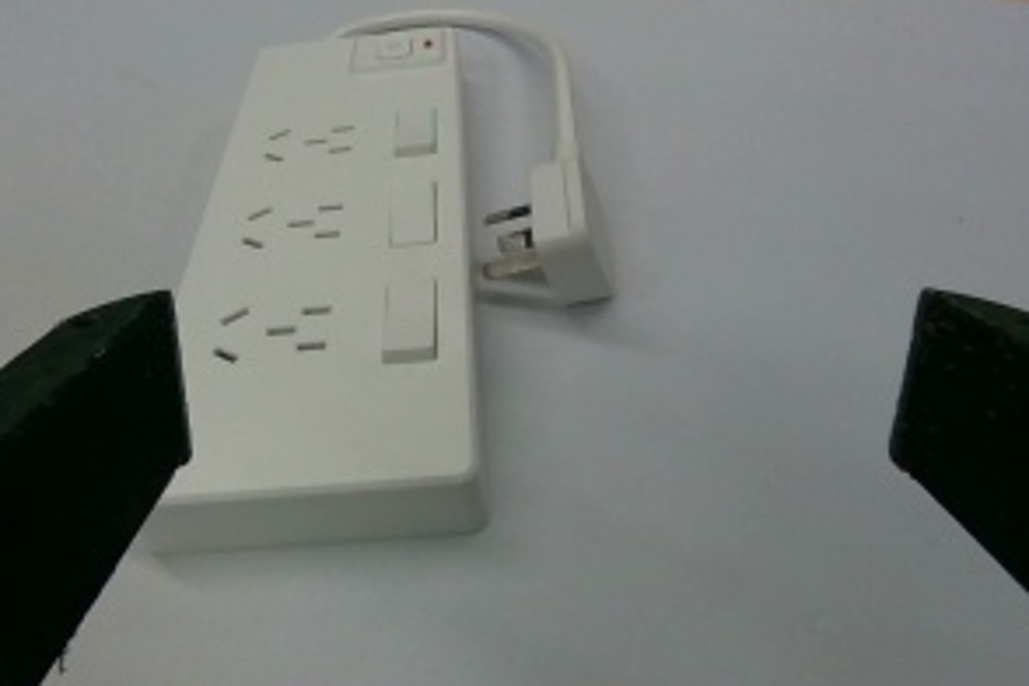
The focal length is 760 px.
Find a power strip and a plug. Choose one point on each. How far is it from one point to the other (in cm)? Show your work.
Power strip: pixel (323, 295), depth: about 21.4 cm
Plug: pixel (554, 250), depth: about 21.3 cm
Offset in the image plane: about 6.6 cm
Depth offset = 21.4 - 21.3 = 0.1 cm
Straight-line distance = sqrt(offset in the image plane^2 + depth offset^2) = sqrt(6.6^2 + 0.1^2) = 6.6 cm
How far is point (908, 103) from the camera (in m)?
0.291
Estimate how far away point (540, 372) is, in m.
0.218
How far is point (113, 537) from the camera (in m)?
0.076
